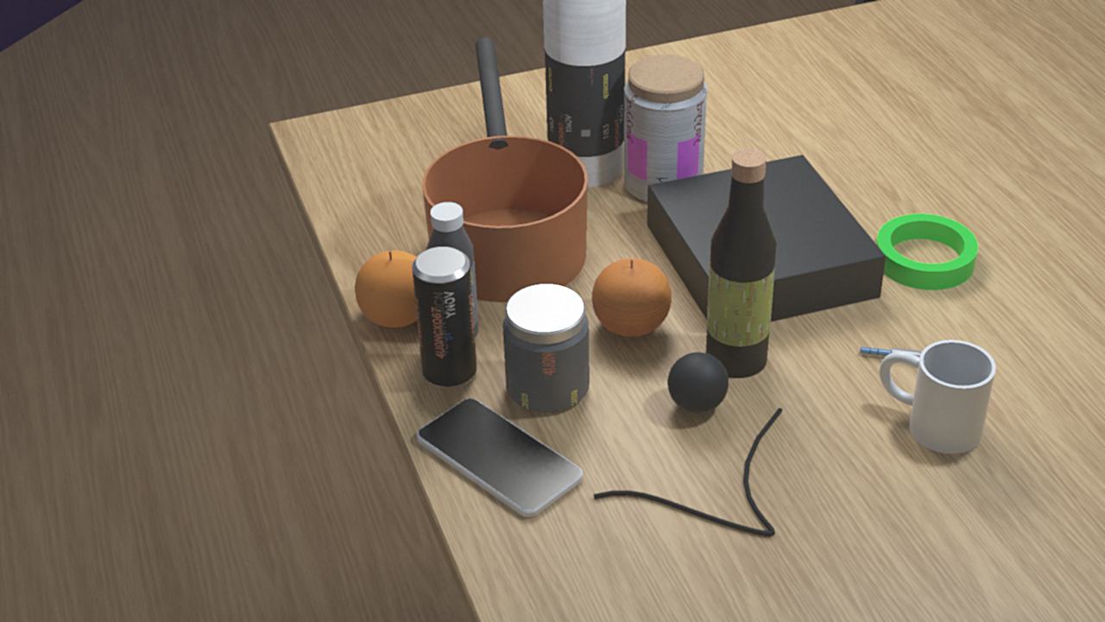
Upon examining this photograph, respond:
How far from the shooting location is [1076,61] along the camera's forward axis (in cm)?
196.2

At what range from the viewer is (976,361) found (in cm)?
141.8

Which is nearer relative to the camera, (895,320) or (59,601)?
(895,320)

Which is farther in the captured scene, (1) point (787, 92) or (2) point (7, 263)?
(2) point (7, 263)

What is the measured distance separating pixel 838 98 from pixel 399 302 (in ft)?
2.19

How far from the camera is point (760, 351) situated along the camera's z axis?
149.4cm

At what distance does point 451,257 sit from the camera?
1.44 meters

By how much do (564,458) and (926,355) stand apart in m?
0.34

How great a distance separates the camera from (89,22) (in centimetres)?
401.8

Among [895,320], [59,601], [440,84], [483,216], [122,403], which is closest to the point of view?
[895,320]

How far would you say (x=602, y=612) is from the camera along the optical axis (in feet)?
4.20

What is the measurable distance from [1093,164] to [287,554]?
1416mm

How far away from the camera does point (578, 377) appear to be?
145.7 cm

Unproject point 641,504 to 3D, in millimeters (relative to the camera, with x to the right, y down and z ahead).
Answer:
(78, 170, 1376)

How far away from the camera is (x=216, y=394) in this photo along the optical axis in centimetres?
287.1

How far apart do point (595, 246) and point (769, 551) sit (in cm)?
46.4

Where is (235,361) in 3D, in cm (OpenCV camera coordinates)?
(-59.4, 9.5, 294.3)

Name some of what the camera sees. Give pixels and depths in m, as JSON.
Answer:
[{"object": "can", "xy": [445, 316], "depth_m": 1.445}, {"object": "pot", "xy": [513, 196], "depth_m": 1.721}]
